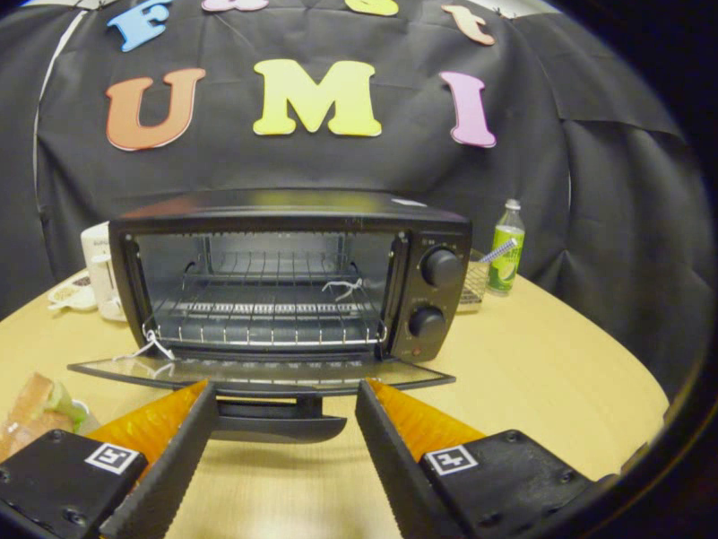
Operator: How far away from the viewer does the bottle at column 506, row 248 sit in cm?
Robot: It's roughly 42.7 cm from the lens.
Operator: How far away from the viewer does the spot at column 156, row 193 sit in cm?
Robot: It's roughly 57.6 cm from the lens.
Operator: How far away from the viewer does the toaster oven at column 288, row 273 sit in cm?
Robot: It's roughly 42.6 cm from the lens.
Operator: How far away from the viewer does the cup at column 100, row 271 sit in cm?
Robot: It's roughly 26.1 cm from the lens.
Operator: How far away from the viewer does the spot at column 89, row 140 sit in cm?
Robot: It's roughly 45.2 cm from the lens.
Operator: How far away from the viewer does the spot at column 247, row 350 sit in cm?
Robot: It's roughly 26.6 cm from the lens.
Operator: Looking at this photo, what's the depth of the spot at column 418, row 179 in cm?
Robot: That's 72.9 cm.
